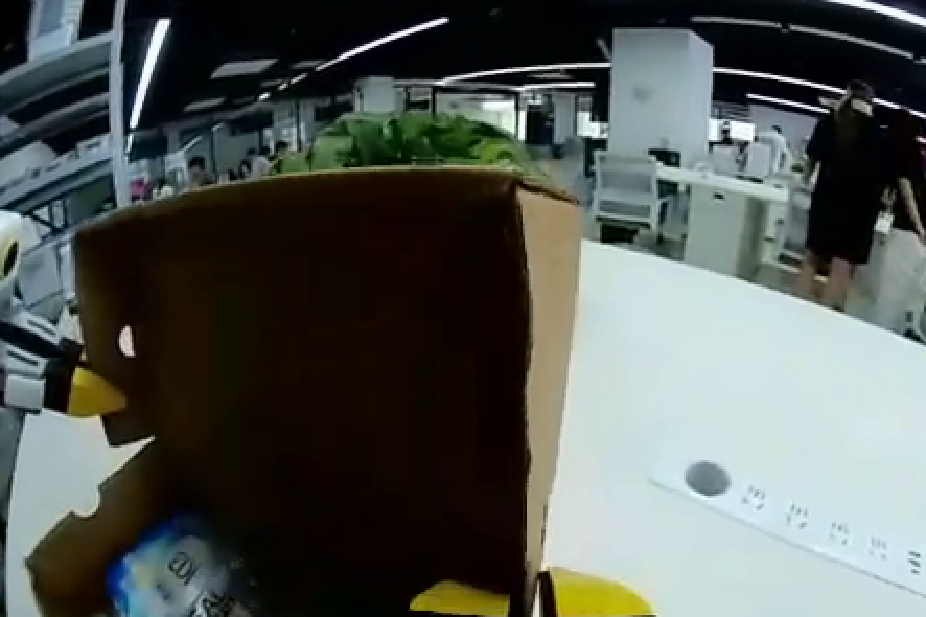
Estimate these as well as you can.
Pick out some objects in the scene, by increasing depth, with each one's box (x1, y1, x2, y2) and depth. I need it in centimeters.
- green leafy plant: [305, 113, 541, 180], 42.4 cm
- white office chair: [763, 184, 811, 272], 244.3 cm
- white desk: [658, 165, 788, 280], 258.6 cm
- white office chair: [592, 153, 669, 234], 287.5 cm
- white office chair: [742, 140, 773, 180], 420.5 cm

